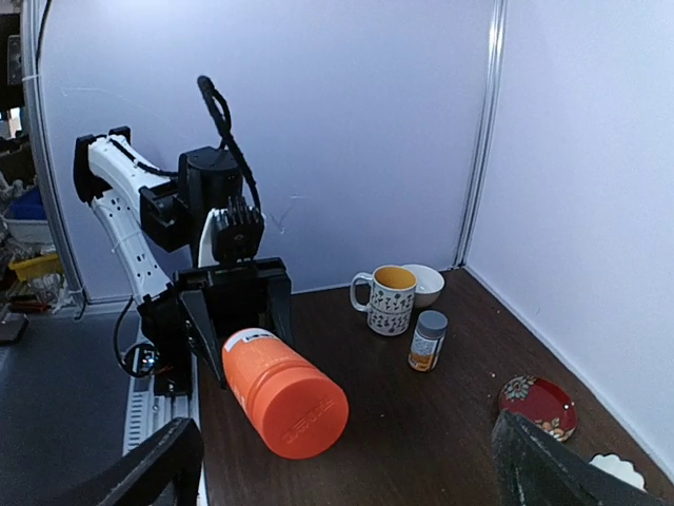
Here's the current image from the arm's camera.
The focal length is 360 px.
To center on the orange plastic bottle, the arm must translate left.
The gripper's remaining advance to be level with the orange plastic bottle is 2.5 in.
